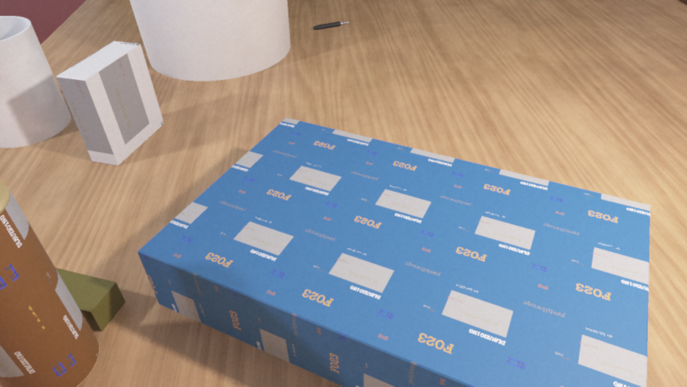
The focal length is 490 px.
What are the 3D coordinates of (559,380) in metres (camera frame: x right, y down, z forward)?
(0.103, 0.089, 0.234)

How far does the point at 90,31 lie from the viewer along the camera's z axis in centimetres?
75.7

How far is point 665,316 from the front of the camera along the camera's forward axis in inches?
12.76

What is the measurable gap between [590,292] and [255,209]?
21.3 cm

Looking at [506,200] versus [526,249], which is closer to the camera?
[526,249]

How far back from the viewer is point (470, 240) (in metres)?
0.308

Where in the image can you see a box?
(410, 267)

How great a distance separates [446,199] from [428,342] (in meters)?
0.117

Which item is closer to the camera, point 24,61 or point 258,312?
point 258,312

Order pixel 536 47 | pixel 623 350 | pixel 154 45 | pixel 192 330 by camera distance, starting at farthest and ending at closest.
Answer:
pixel 536 47 → pixel 154 45 → pixel 192 330 → pixel 623 350

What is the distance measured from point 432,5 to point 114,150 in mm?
563

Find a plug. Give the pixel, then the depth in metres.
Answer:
[329, 25], 0.735 metres

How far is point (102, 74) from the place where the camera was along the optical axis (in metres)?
0.436

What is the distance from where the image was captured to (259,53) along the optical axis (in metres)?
0.616

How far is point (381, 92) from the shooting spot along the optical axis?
0.577 metres

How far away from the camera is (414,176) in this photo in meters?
0.361

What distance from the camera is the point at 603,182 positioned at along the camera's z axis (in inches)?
17.14

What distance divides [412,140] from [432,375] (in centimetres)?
29.3

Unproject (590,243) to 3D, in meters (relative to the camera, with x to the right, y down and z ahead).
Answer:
(0.153, 0.031, 0.304)
